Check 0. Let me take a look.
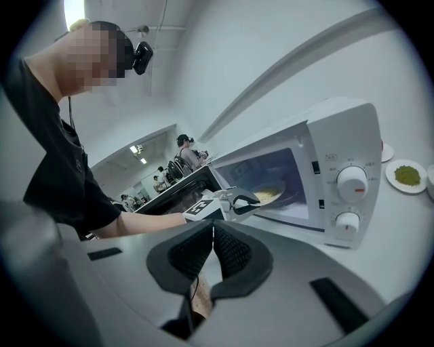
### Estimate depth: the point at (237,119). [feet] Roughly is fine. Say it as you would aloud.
Five feet

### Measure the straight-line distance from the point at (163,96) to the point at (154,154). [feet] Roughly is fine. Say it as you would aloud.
Ten feet

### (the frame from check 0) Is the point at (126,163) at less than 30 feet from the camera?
Yes

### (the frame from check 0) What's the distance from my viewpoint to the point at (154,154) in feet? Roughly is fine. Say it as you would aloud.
Fifteen feet

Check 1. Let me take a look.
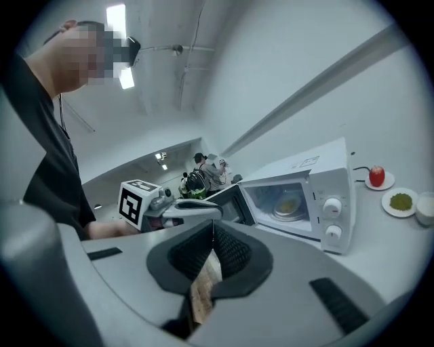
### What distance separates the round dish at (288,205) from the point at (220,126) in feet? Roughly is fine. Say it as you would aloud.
Seven feet

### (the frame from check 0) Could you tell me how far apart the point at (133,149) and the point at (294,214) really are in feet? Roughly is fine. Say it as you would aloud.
Sixteen feet

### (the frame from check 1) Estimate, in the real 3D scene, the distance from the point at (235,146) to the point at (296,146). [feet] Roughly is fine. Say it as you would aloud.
Four feet

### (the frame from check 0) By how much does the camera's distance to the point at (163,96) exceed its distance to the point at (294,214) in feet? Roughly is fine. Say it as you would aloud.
Six feet

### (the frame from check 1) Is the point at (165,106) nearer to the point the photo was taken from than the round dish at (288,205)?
No

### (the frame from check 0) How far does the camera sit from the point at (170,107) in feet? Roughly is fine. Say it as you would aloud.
Seven feet

